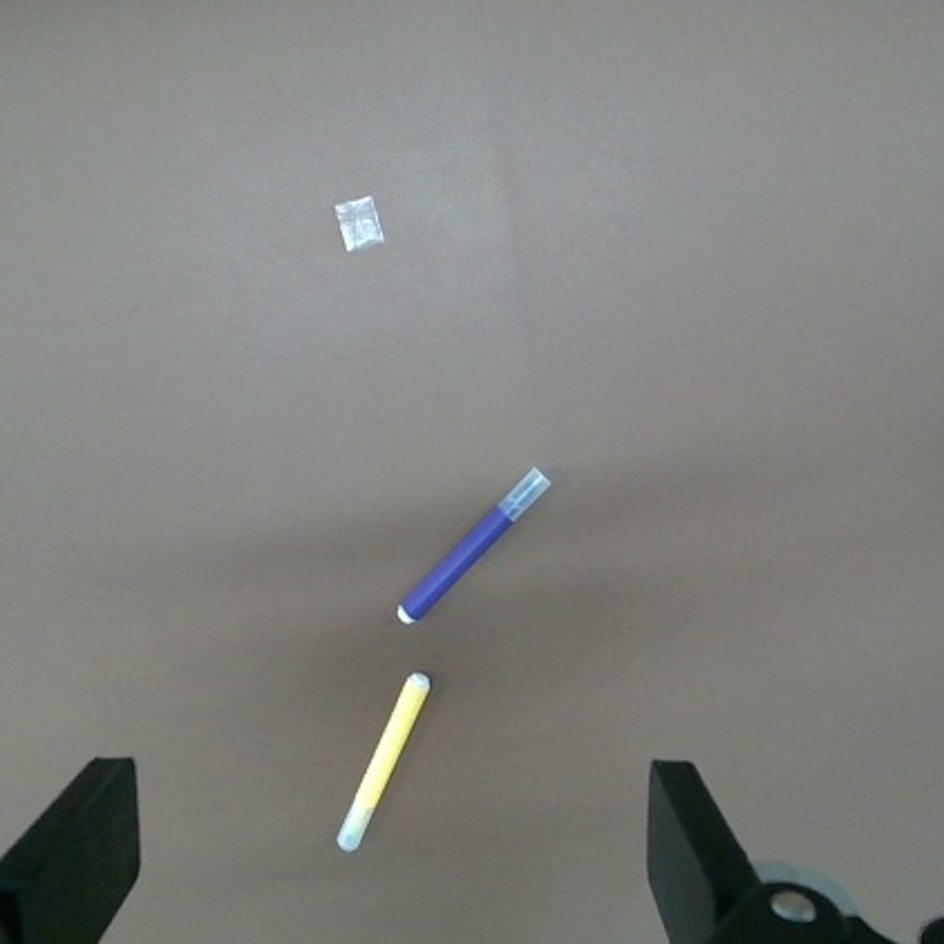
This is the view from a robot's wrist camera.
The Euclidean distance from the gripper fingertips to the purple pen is 39.8 cm.
